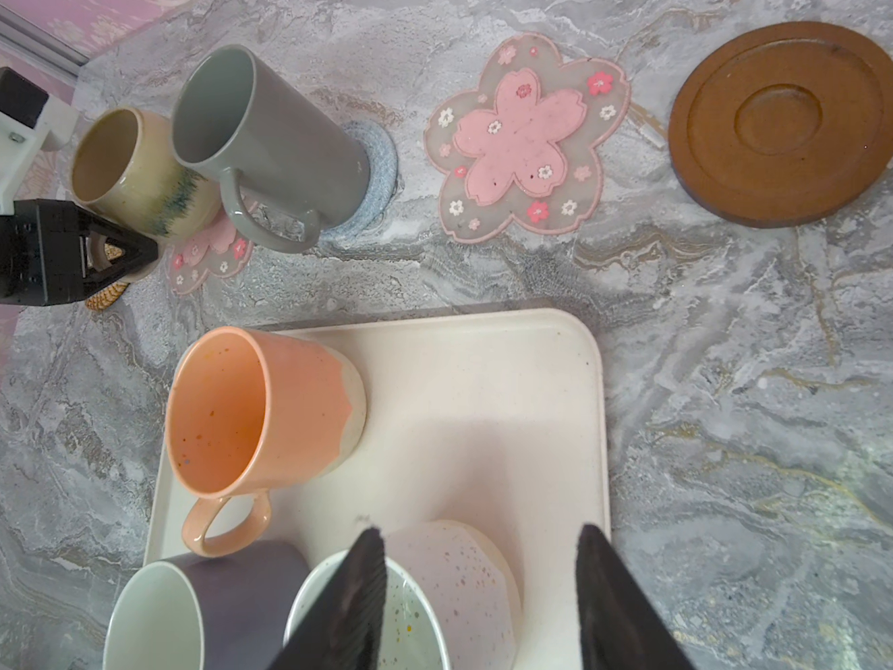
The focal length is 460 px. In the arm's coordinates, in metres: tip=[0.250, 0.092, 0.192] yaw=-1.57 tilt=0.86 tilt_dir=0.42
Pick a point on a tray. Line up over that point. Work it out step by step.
Tray: at (490, 402)
Going straight down, the gripper lands at: (612, 484)
Gap right in the image ≈ -0.071 m
Gap up in the image ≈ 0.044 m
Image right, in the arm's axes = (cos(yaw), sin(yaw)) = (cos(-1.57), sin(-1.57)) = (0.001, -1.000)
Image up, in the arm's axes = (-sin(yaw), cos(yaw)) = (1.000, 0.001)
Move = gap right * image right + gap up * image up = -0.071 * (0.001, -1.000) + 0.044 * (1.000, 0.001) = (0.044, 0.071) m
New position = tip + move = (0.250, 0.092) + (0.044, 0.071) = (0.294, 0.163) m
Distance to move = sqrt(0.044^2 + 0.071^2) = 0.084 m
Lined up before the move (within 0.02 m)? 0.084 >= 0.02, so no
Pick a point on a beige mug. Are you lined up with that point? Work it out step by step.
Beige mug: at (134, 178)
Going straight down, the gripper lands at: (612, 484)
Gap right in the image ≈ -0.331 m
Gap up in the image ≈ 0.207 m
Image right, in the arm's axes = (cos(yaw), sin(yaw)) = (cos(-1.57), sin(-1.57)) = (0.001, -1.000)
Image up, in the arm's axes = (-sin(yaw), cos(yaw)) = (1.000, 0.001)
Move = gap right * image right + gap up * image up = -0.331 * (0.001, -1.000) + 0.207 * (1.000, 0.001) = (0.207, 0.331) m
New position = tip + move = (0.250, 0.092) + (0.207, 0.331) = (0.457, 0.423) m
Distance to move = sqrt(0.207^2 + 0.331^2) = 0.390 m
Lined up (within 0.02 m)? 0.390 >= 0.02, so no
